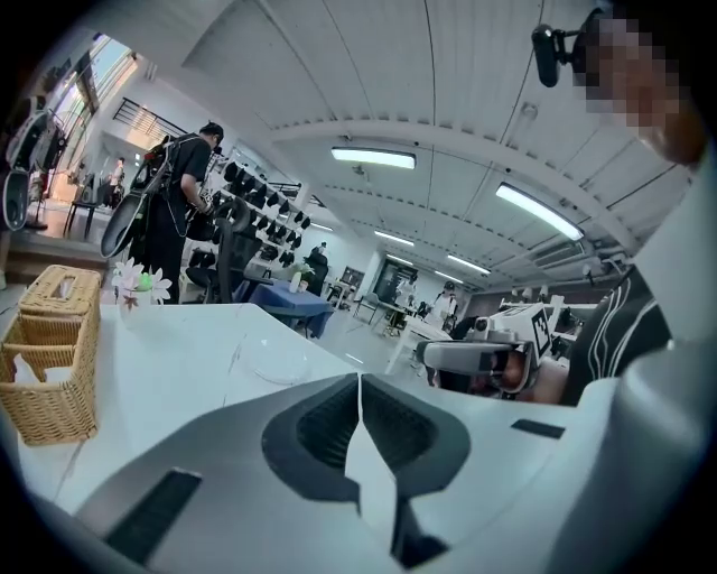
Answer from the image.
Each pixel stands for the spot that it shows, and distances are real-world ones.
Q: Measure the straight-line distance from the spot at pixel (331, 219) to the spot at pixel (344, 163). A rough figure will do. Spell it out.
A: two hundred four centimetres
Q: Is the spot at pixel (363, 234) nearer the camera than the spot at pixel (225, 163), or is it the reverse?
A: the spot at pixel (225, 163)
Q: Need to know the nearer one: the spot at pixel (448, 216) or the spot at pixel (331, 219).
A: the spot at pixel (448, 216)
